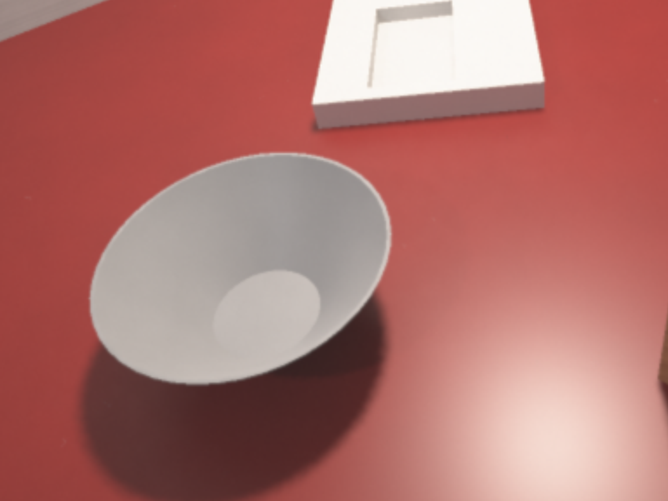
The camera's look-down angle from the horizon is 45°.
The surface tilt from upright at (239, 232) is 43°.
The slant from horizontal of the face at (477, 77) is 0°.
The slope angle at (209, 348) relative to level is 46°.
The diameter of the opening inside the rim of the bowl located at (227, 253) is 4.6 inches.
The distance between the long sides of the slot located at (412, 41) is 1.9 inches.
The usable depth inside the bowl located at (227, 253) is 1.5 inches.
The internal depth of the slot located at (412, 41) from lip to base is 0.4 inches.
